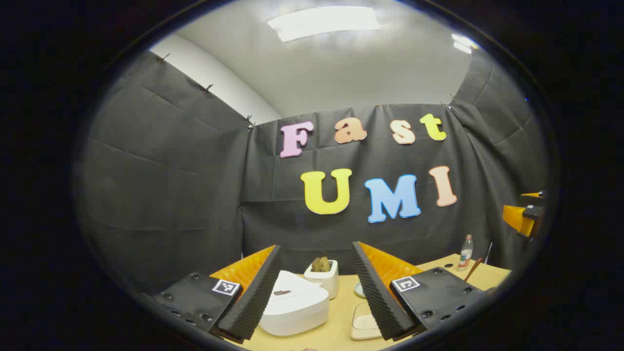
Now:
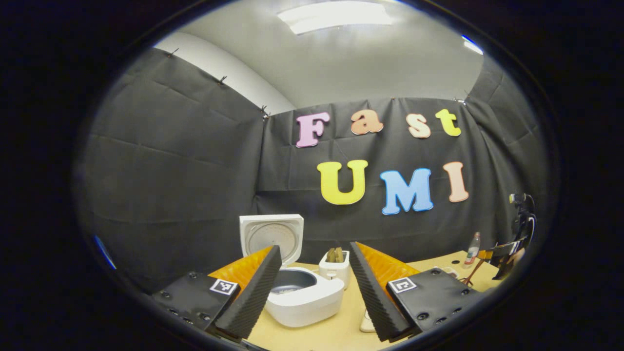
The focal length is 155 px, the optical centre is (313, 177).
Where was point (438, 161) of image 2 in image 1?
[423, 167]
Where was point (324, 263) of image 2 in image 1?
[309, 273]
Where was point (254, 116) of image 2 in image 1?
[239, 126]
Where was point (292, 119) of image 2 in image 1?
[277, 128]
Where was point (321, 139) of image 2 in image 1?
[305, 149]
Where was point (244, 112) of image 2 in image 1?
[229, 121]
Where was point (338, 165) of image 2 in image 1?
[322, 174]
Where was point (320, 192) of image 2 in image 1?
[304, 202]
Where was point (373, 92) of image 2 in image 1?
[357, 100]
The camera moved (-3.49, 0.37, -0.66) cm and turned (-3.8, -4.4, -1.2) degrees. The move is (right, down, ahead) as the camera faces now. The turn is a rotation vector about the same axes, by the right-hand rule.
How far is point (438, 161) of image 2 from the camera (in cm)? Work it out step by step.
Match in image 1: (423, 167)
Lens distortion: too large to triangulate
Depth by eye ≈ 87.5 cm
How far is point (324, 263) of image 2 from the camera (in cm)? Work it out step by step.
Match in image 1: (309, 273)
Lens distortion: too large to triangulate
Depth by eye ≈ 62.3 cm
